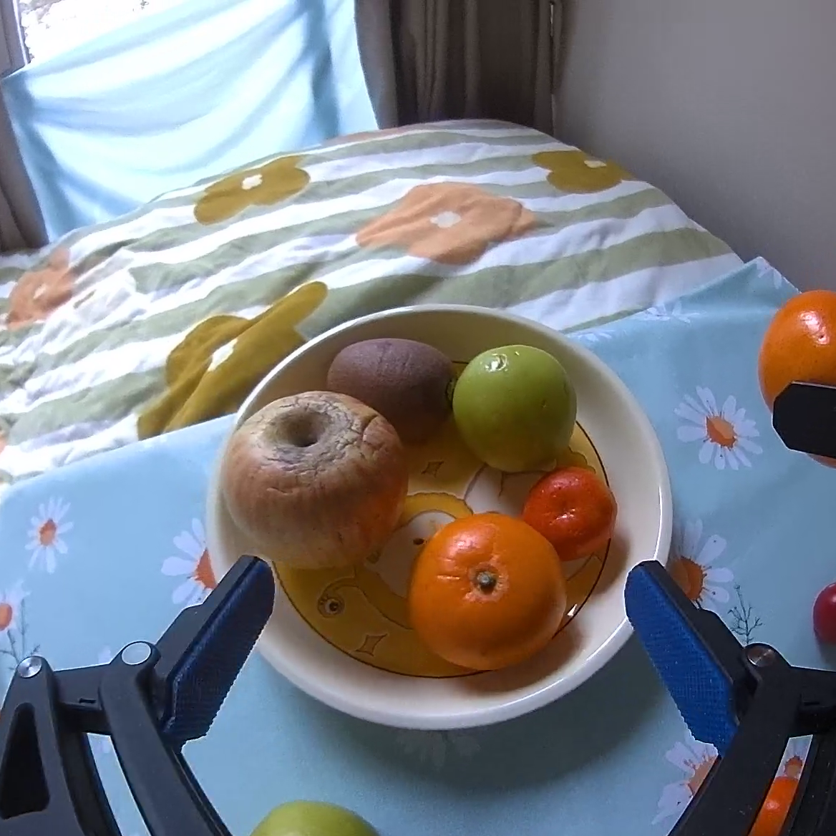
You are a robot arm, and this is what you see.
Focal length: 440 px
Let's figure out how wide the green fruit at column 516, row 405 is. [meters] Reply in plain English.
The green fruit at column 516, row 405 has a width of 0.051 m.
Compute the norm of the vector from the green fruit at column 516, row 405 to the big orange at column 488, row 582. [meters] Reply in plain English.
The straight-line distance between the green fruit at column 516, row 405 and the big orange at column 488, row 582 is 0.072 m.
Which is closer: the green fruit at column 516, row 405, the big orange at column 488, row 582? Reply in plain English.
Between the green fruit at column 516, row 405 and the big orange at column 488, row 582, the one more in the foreground is the big orange.
